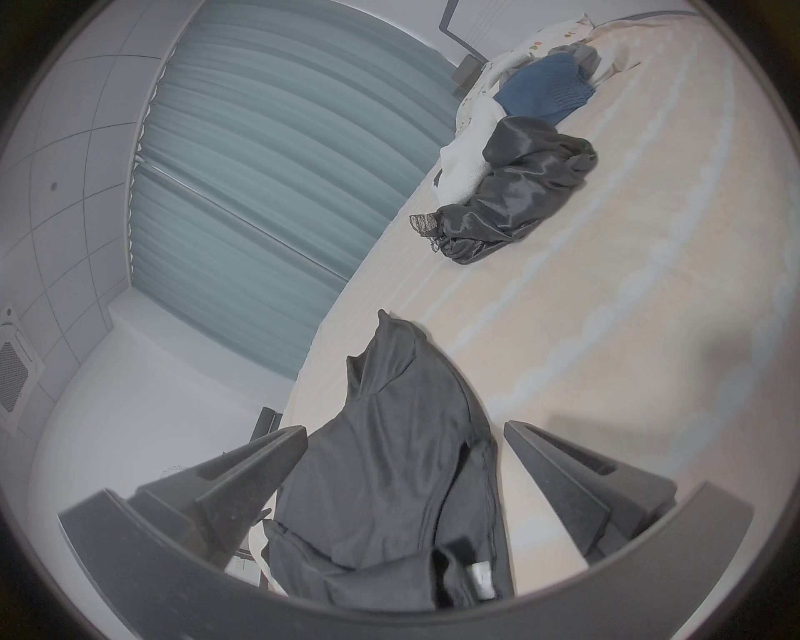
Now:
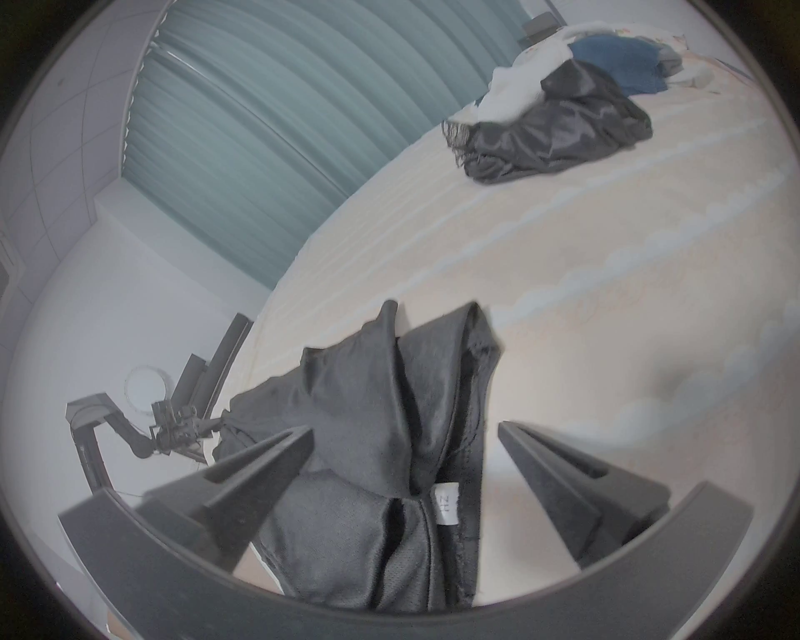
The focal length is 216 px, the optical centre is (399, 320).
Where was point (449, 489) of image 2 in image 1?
[482, 568]
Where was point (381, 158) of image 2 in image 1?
[369, 239]
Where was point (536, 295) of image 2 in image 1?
[528, 378]
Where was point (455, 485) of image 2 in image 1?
[486, 563]
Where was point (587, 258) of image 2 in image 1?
[566, 329]
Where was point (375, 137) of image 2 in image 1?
[358, 221]
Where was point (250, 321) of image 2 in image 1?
[278, 413]
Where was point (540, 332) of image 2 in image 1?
[538, 415]
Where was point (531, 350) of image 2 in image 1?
hidden
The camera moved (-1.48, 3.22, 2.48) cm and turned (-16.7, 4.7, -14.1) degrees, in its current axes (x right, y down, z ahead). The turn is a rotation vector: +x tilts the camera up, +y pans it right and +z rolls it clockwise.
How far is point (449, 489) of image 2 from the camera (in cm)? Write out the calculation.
In image 1: (482, 568)
Lens distortion: too large to triangulate
Depth by eye: about 8.5 cm
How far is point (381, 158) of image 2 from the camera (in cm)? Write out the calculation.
In image 1: (369, 239)
Lens distortion: too large to triangulate
Depth by eye: about 127.1 cm
